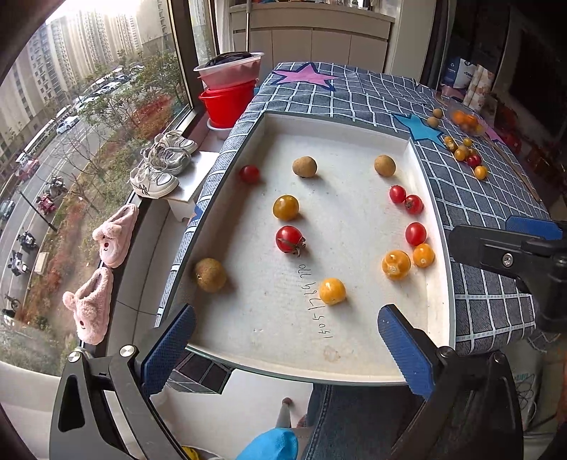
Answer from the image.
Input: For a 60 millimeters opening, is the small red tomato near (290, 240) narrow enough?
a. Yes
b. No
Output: a
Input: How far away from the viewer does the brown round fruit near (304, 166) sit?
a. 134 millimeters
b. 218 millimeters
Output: b
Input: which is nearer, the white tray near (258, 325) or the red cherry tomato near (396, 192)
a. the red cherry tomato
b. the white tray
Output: b
